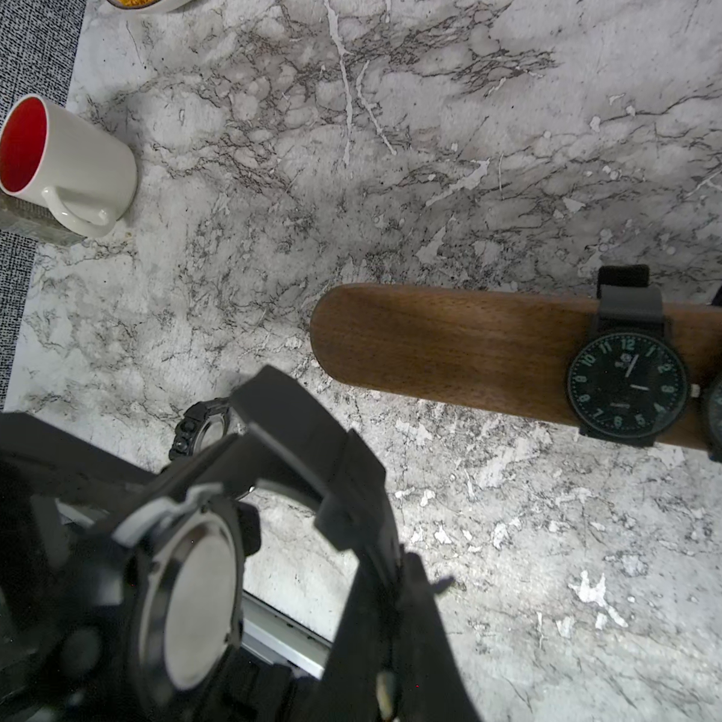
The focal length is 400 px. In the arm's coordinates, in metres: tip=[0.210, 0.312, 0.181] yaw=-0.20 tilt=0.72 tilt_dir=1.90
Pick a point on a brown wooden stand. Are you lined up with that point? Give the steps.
Brown wooden stand: at (453, 350)
Going straight down, the gripper lands at: (504, 478)
Offset right in the image ≈ -0.007 m
Offset up in the image ≈ 0.063 m
Image right, in the arm's axes = (cos(yaw), sin(yaw)) = (cos(-0.20), sin(-0.20)) = (0.980, -0.199)
Image up, in the arm's axes = (-sin(yaw), cos(yaw)) = (0.199, 0.980)
Move = offset right × image right + offset up × image up = -0.007 × (0.980, -0.199) + 0.063 × (0.199, 0.980) = (0.006, 0.063) m
Goal = tip + move = (0.210, 0.312) + (0.006, 0.063) = (0.216, 0.375) m
Length of the move = √(0.006² + 0.063²) = 0.063 m
Lined up (within 0.02 m)? 0.063 ≥ 0.02, so no
